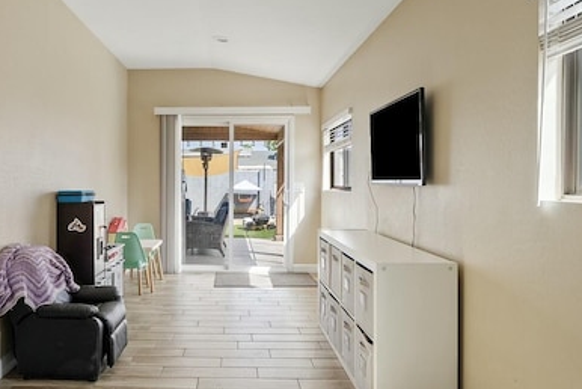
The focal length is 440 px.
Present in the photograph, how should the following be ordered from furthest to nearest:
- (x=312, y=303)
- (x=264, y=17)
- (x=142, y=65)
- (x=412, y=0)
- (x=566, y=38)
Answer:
1. (x=142, y=65)
2. (x=312, y=303)
3. (x=264, y=17)
4. (x=412, y=0)
5. (x=566, y=38)

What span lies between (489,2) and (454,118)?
62cm

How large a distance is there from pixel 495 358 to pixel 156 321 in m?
2.86

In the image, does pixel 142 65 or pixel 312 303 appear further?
pixel 142 65

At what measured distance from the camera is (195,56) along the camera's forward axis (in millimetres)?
5588

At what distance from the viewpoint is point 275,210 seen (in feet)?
21.4

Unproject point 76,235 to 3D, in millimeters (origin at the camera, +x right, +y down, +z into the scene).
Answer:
(-1884, 363, 3571)

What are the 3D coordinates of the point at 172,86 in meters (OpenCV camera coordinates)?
(-1.75, -1.58, 6.14)

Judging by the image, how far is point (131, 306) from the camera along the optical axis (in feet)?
14.7

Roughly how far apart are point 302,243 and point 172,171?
2.17 m

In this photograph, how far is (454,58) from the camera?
2.64 meters

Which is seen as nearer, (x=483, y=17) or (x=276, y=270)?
(x=483, y=17)

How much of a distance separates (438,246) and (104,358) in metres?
2.33

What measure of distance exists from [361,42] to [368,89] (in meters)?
0.55

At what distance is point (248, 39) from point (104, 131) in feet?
6.68

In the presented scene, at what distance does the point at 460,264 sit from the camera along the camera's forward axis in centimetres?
258

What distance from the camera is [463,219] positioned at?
2.54 metres

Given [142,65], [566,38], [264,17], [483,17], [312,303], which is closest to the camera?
[566,38]

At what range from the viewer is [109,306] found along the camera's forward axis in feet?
9.93

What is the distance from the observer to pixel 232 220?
6416 millimetres

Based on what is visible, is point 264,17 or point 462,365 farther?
point 264,17

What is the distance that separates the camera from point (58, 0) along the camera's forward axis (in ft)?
11.6

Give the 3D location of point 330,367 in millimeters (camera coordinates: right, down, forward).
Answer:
(257, 1221, 3204)
